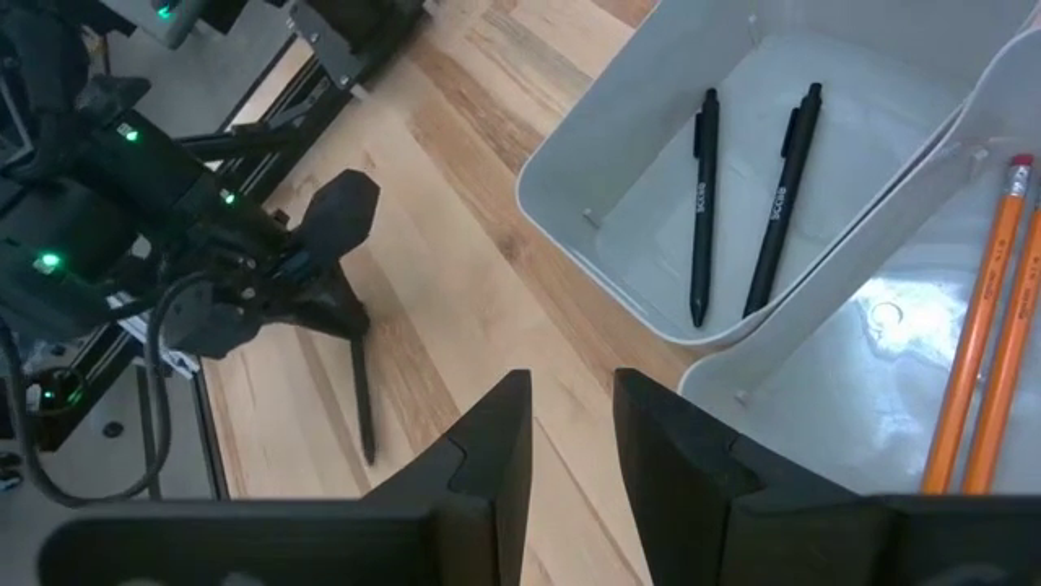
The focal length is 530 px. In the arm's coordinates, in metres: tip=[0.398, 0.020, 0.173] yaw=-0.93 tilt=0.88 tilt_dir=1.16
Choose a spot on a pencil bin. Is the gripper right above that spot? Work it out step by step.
Pencil bin: at (898, 54)
Spot straight below the gripper: (736, 455)
Offset right in the image ≈ 0.106 m
Offset up in the image ≈ 0.187 m
Image right, in the arm's axes = (cos(yaw), sin(yaw)) = (cos(-0.93), sin(-0.93)) = (0.598, -0.802)
Image up, in the arm's axes = (-sin(yaw), cos(yaw)) = (0.802, 0.598)
Move = offset right · image right + offset up · image up = 0.106 · (0.598, -0.802) + 0.187 · (0.802, 0.598) = (0.213, 0.027) m
New position = tip + move = (0.398, 0.020) + (0.213, 0.027) = (0.611, 0.047) m
Length of the move = √(0.213² + 0.027²) = 0.215 m
Lined up (within 0.02 m)? 0.215 ≥ 0.02, so no
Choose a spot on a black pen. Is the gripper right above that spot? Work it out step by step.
Black pen: at (706, 121)
Spot straight below the gripper: (736, 455)
Offset right in the image ≈ 0.011 m (measured parallel to the ground, though from here the point appears left of the landing spot)
Offset up in the image ≈ 0.187 m
Image right, in the arm's axes = (cos(yaw), sin(yaw)) = (cos(-0.93), sin(-0.93)) = (0.598, -0.802)
Image up, in the arm's axes = (-sin(yaw), cos(yaw)) = (0.802, 0.598)
Move = offset right · image right + offset up · image up = 0.011 · (0.598, -0.802) + 0.187 · (0.802, 0.598) = (0.157, 0.103) m
New position = tip + move = (0.398, 0.020) + (0.157, 0.103) = (0.555, 0.123) m
Length of the move = √(0.157² + 0.103²) = 0.188 m
Lined up (within 0.02 m)? 0.188 ≥ 0.02, so no
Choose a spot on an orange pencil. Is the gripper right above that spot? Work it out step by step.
Orange pencil: at (1010, 209)
Spot straight below the gripper: (736, 455)
Offset right in the image ≈ 0.126 m
Offset up in the image ≈ 0.095 m
Image right, in the arm's axes = (cos(yaw), sin(yaw)) = (cos(-0.93), sin(-0.93)) = (0.598, -0.802)
Image up, in the arm's axes = (-sin(yaw), cos(yaw)) = (0.802, 0.598)
Move = offset right · image right + offset up · image up = 0.126 · (0.598, -0.802) + 0.095 · (0.802, 0.598) = (0.152, -0.044) m
New position = tip + move = (0.398, 0.020) + (0.152, -0.044) = (0.550, -0.024) m
Length of the move = √(0.152² + (-0.044)²) = 0.158 m
Lined up (within 0.02 m)? 0.158 ≥ 0.02, so no
